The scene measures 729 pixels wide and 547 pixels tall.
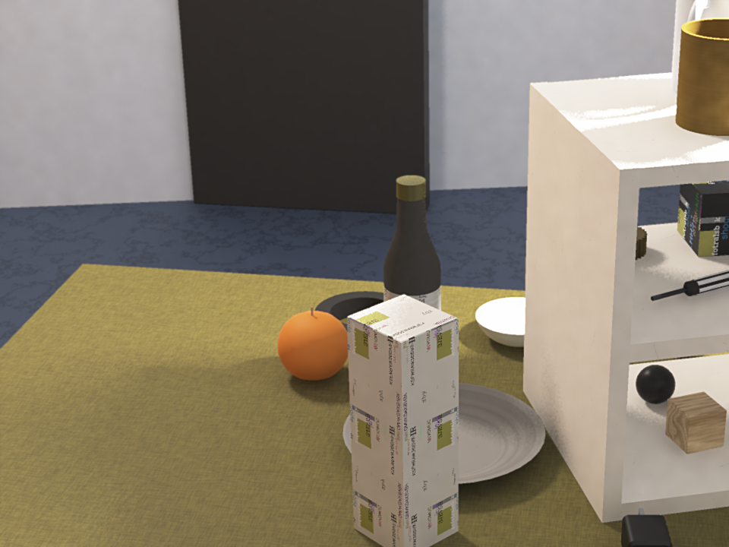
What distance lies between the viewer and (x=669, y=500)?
128.6cm

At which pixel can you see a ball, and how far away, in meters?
[655,384], 1.421 meters

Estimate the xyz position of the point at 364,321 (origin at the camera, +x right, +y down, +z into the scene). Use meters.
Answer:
(0.000, 0.040, 1.187)

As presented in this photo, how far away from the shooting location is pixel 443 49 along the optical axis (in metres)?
4.590

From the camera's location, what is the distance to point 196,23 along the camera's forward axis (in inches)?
175.74

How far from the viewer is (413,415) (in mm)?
1187

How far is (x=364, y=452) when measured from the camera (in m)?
1.236

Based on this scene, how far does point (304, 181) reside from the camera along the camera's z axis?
4605 millimetres

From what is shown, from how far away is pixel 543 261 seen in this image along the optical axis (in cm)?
139.0

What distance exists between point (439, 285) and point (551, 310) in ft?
0.490

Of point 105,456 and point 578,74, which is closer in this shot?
point 105,456

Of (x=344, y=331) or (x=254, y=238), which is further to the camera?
(x=254, y=238)

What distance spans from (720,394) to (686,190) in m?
0.219

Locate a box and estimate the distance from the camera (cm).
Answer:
(404, 422), 118.2 cm

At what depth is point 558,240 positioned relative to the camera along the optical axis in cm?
133.2

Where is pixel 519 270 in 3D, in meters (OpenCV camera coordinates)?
(0.453, -0.010, 4.153)

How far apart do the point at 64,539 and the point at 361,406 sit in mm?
301

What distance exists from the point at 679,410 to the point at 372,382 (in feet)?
1.100

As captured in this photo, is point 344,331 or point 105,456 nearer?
point 105,456
